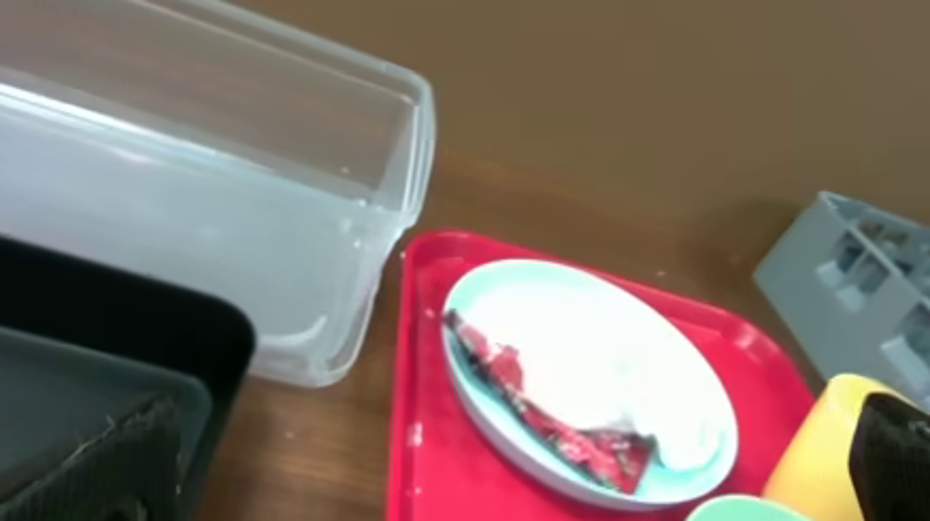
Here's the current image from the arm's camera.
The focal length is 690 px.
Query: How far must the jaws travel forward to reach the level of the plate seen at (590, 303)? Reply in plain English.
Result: The along-axis distance from the fingertips to the plate seen at (590, 303) works out to 32.3 centimetres.
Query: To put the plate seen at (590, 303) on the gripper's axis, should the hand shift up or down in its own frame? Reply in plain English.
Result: For pointing at the plate seen at (590, 303), the required vertical shift in the tool frame is down.
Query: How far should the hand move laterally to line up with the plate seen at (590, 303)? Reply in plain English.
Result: Relative to the jaws, the side-to-side position of the plate seen at (590, 303) is 4.7 centimetres to the right.
